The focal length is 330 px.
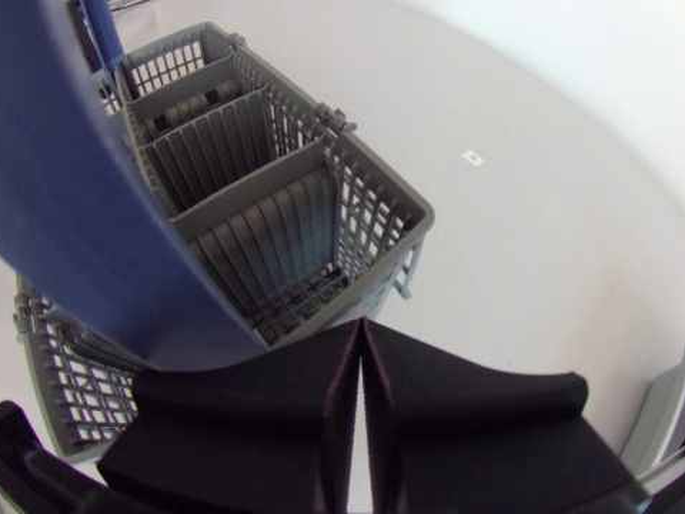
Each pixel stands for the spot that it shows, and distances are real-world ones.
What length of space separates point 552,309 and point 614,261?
0.348ft

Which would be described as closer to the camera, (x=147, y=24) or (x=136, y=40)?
(x=136, y=40)

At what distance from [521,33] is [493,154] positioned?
0.939 ft

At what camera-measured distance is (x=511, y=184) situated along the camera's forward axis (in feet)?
0.87

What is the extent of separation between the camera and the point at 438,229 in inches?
9.42

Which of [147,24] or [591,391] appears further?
[147,24]

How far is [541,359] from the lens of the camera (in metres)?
0.19

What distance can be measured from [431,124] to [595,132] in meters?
0.27

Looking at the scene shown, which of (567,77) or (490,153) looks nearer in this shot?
(490,153)

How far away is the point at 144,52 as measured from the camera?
16.7 cm

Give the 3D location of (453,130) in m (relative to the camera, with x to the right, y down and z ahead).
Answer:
(0.110, -0.126, 0.294)

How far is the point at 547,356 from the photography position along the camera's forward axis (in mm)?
193

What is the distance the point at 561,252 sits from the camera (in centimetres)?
23.3

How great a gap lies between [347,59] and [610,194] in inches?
14.11

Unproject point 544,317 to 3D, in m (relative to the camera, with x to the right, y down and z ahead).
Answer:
(0.150, 0.048, 0.206)

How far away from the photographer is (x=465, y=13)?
0.41m

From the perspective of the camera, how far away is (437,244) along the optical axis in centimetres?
23.3

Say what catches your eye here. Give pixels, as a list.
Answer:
- basket (278, 186)
